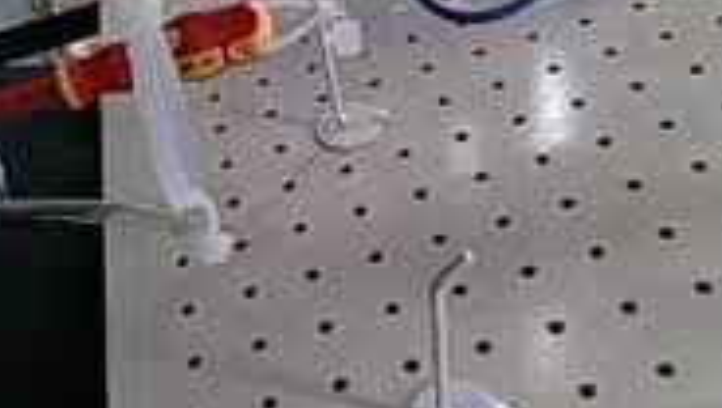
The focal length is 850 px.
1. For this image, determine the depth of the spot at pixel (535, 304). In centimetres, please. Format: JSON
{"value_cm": 35.4}
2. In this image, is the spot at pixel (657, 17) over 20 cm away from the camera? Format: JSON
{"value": true}
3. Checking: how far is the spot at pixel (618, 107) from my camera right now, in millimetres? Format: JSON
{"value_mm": 422}
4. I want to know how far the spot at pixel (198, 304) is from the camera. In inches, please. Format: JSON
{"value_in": 15.0}
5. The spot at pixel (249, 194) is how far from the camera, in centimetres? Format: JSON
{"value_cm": 42.1}
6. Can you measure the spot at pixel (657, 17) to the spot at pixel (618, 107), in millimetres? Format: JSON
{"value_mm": 72}
